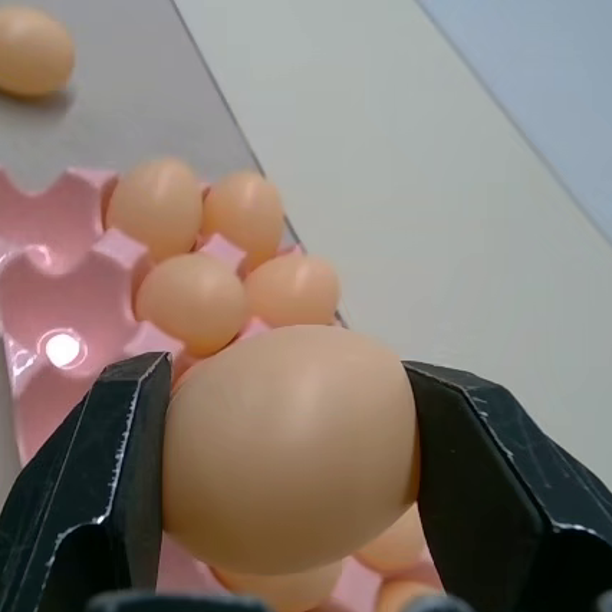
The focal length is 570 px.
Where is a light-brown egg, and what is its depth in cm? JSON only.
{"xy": [289, 446], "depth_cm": 7.9}
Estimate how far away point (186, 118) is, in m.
0.338
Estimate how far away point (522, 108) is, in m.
0.576
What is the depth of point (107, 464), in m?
0.065
